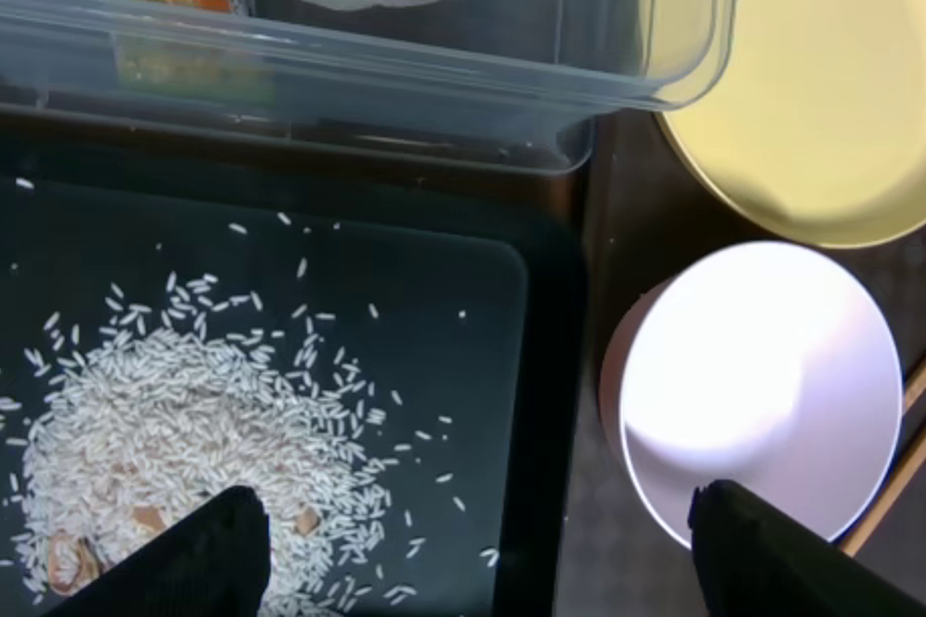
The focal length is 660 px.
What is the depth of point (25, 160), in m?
0.223
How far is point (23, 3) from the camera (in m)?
0.139
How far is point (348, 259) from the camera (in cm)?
25.1
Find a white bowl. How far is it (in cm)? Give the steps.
Position in the image: (749, 377)
Opposite edges: (600, 399), (899, 386)
Apparent span = √((899 - 600)² + (399 - 386)²) = 299 px
True span ≈ 11.8 cm
Distance = focal length · true span / apparent span = 660 · 11.8 / 299 = 26.0 cm
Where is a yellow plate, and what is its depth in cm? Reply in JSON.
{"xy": [836, 134], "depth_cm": 30.1}
